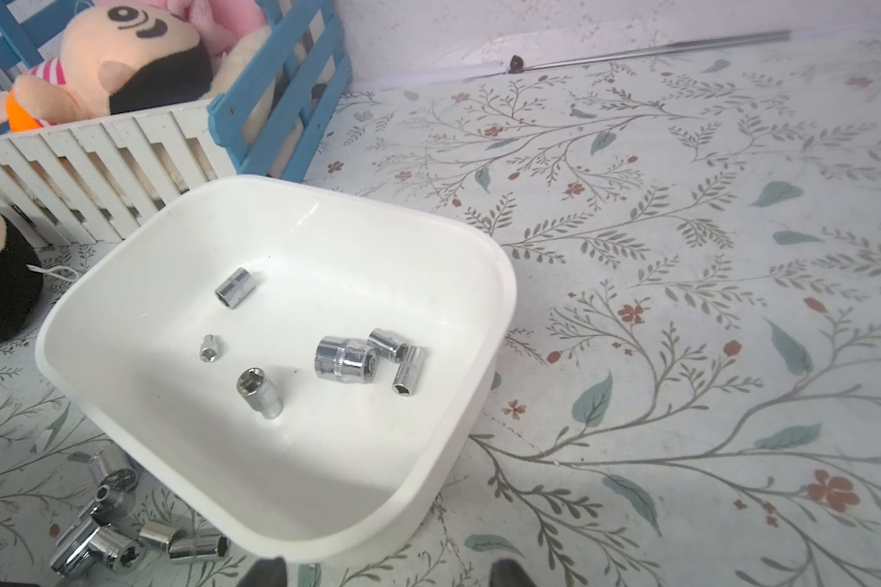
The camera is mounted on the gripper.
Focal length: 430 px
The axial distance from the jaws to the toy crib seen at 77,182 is 323 mm.
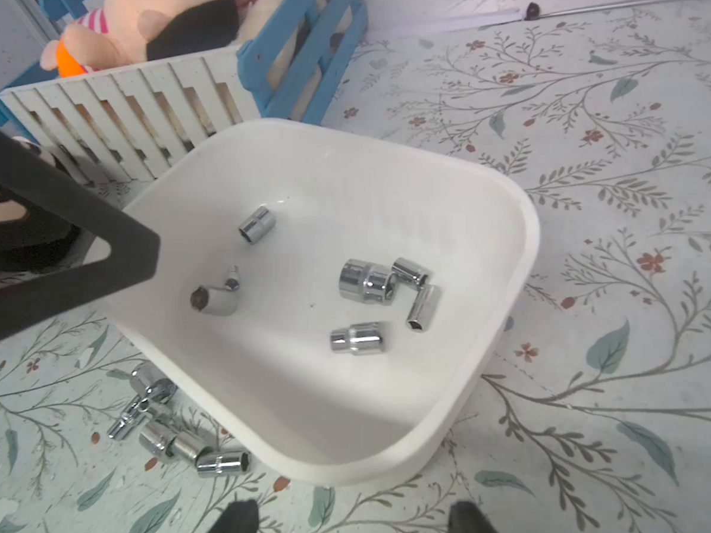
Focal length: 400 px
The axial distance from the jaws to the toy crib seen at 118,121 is 342 mm.
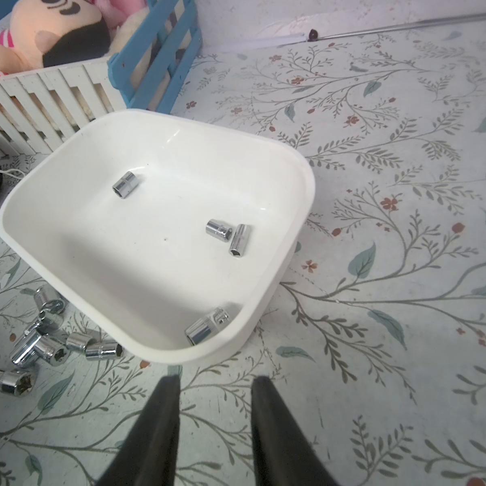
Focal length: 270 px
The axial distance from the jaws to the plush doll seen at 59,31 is 314 mm.
